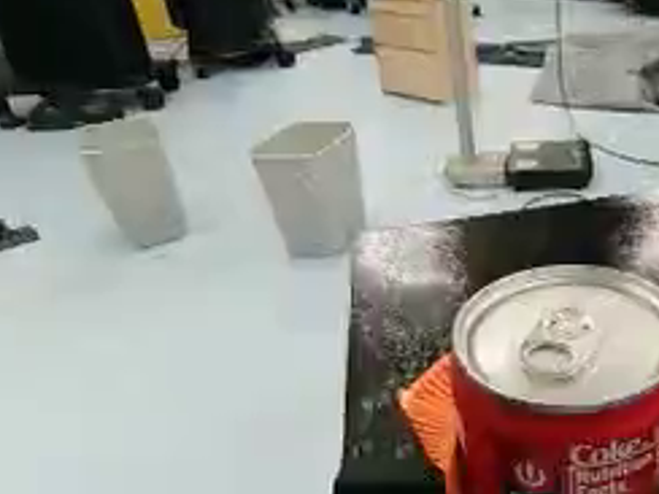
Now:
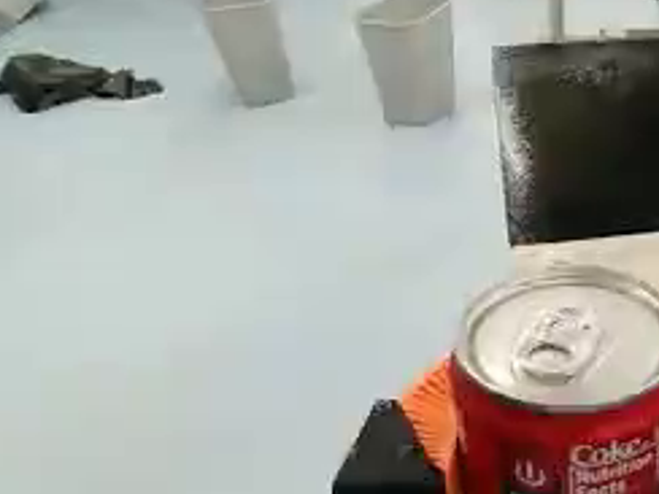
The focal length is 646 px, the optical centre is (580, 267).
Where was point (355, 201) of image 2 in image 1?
[252, 350]
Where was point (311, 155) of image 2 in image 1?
[205, 300]
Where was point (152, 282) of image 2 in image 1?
[6, 473]
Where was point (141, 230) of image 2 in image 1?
out of view
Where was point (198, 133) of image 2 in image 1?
[76, 285]
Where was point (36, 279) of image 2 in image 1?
out of view
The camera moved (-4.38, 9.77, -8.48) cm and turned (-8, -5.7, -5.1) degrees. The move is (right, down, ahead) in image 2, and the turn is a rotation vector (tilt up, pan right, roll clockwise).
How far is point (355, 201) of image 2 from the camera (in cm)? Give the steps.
Match in image 1: (252, 350)
Lens distortion: small
Corrected for the turn = (252, 350) rotated by (8, 5.7, 5.1) degrees = (329, 233)
Disparity in y = 233 − 201 = 32 px
Pixels from centre = 233 − 267 = -34 px
Depth = (focal length × move down − pixels from centre × move ahead) ÷ disparity = (646 × 9.77 − (-34) × (-8.48)) ÷ 32 = (6311.42 − 288.32) ÷ 32 = 6023.1 ÷ 32 = 188.2 cm
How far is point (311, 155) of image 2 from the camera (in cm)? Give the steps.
Match in image 1: (205, 300)
Lens distortion: small
Corrected for the turn = (205, 300) rotated by (8, 5.7, 5.1) degrees = (287, 181)
Disparity in y = 181 − 155 = 26 px
Pixels from centre = 181 − 267 = -86 px
Depth = (focal length × move down − pixels from centre × move ahead) ÷ disparity = (646 × 9.77 − (-86) × (-8.48)) ÷ 26 = (6311.42 − 729.28) ÷ 26 = 5582.14 ÷ 26 = 214.7 cm
